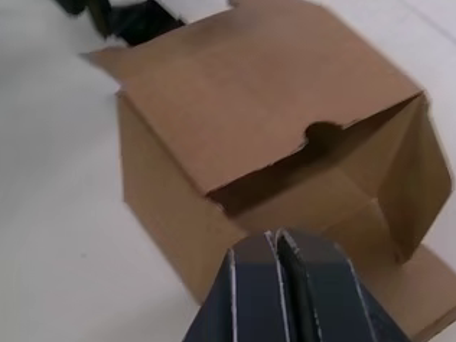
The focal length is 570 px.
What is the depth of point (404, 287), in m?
0.238
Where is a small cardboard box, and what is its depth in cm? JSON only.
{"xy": [264, 120], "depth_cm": 20.1}
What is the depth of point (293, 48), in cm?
22.5
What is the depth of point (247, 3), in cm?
24.2
